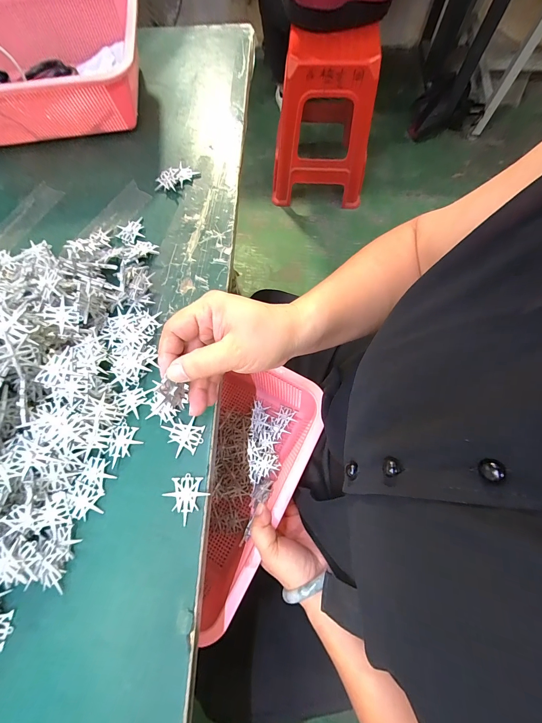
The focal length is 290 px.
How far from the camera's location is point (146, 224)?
370 millimetres

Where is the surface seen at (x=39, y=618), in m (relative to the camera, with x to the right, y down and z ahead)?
(-0.196, 0.217, 0.245)

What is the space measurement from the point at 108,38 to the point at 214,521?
715 millimetres

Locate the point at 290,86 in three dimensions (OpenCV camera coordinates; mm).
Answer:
(60, -870, 916)

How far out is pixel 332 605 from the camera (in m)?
0.258

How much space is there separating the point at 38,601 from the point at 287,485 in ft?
0.792

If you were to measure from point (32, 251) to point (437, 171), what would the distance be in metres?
1.662

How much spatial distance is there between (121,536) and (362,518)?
0.215m

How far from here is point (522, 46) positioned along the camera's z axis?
1.306 meters

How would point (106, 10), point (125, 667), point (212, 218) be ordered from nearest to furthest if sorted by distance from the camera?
1. point (125, 667)
2. point (212, 218)
3. point (106, 10)

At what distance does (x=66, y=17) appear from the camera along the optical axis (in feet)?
1.363

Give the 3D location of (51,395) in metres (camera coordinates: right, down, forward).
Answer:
(-0.204, 0.031, 0.270)

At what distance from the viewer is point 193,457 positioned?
279mm

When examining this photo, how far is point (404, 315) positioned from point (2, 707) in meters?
0.433

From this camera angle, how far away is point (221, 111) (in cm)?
41.9

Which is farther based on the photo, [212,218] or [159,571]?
[212,218]

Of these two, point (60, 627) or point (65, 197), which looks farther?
point (65, 197)

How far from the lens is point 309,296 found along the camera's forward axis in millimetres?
262

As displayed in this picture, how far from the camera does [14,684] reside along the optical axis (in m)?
0.230

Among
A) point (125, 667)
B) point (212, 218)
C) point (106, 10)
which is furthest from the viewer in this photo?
point (106, 10)

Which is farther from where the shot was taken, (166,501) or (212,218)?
(212,218)

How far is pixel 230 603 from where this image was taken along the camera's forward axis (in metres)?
0.296

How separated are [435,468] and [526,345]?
7.6cm
